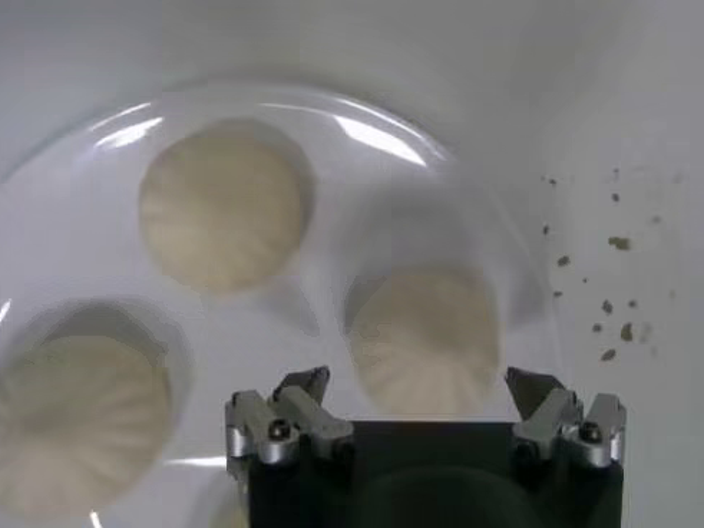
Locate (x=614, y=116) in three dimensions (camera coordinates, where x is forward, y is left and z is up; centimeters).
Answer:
(30.1, -17.4, 9.8)

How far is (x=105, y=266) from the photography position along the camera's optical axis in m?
0.259

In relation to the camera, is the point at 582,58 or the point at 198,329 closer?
the point at 198,329

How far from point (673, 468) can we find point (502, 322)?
0.152 meters

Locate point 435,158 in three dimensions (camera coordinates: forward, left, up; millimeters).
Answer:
(268, -48, 60)

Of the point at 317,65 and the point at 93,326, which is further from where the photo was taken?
the point at 317,65

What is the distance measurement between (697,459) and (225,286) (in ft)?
1.020

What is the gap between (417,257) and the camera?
27.2 cm

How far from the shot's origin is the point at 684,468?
0.923 feet

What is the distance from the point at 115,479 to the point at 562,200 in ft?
0.932

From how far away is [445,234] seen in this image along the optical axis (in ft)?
0.889

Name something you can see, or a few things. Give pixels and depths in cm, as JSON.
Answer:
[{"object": "steamer", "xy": [425, 337], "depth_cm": 26.8}]

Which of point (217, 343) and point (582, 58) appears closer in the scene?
point (217, 343)

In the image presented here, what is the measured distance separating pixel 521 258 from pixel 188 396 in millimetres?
198

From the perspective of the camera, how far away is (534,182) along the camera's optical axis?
293mm

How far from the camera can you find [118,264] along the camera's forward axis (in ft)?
0.855

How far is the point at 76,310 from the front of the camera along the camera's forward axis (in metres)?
0.257

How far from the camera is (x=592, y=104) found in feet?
0.985
